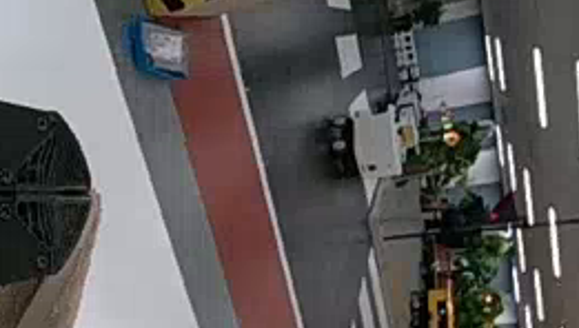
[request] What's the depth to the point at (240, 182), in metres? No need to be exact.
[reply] ~2.86 m.
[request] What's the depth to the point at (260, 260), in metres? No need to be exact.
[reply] ~2.94 m.
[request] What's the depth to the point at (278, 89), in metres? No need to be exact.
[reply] ~3.89 m.
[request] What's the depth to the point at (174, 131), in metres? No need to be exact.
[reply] ~2.22 m.
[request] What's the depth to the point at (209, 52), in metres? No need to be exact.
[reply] ~2.73 m.
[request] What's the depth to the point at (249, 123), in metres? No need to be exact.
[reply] ~3.15 m.
